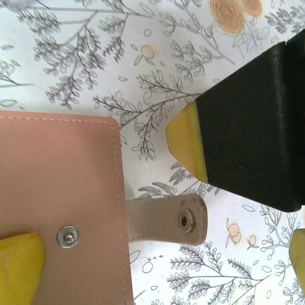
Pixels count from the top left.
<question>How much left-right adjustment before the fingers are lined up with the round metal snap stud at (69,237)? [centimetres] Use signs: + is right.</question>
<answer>-4.0</answer>
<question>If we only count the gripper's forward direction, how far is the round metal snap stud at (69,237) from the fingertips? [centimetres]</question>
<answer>0.6</answer>
